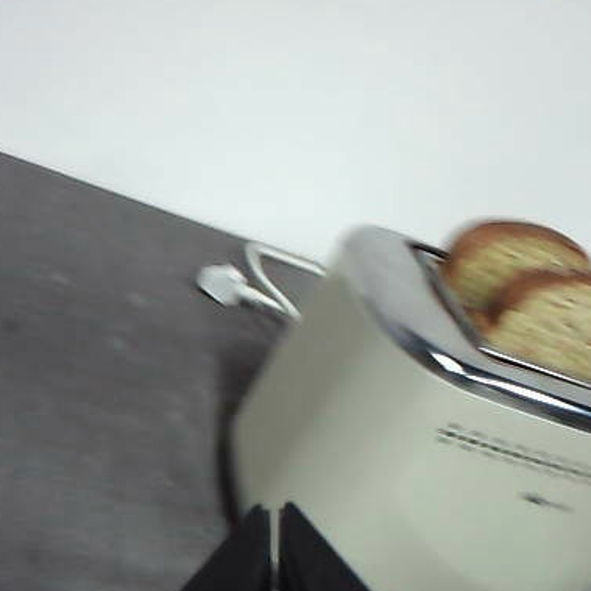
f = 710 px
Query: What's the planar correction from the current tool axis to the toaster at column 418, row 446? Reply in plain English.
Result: To center the toaster at column 418, row 446 on the tool axis, the gripper moves 6.8 cm right and 9.0 cm down.
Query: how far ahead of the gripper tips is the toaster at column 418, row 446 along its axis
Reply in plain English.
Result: Roughly 19.8 cm ahead of the tips.
